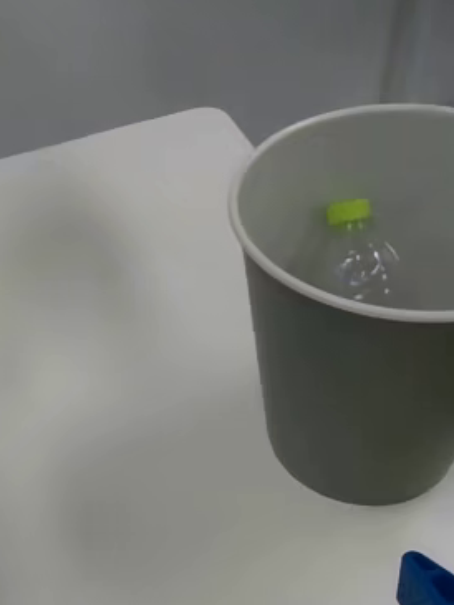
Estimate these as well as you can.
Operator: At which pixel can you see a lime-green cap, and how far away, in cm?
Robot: (x=348, y=211), 49.5 centimetres
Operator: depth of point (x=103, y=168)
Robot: Roughly 88.5 centimetres
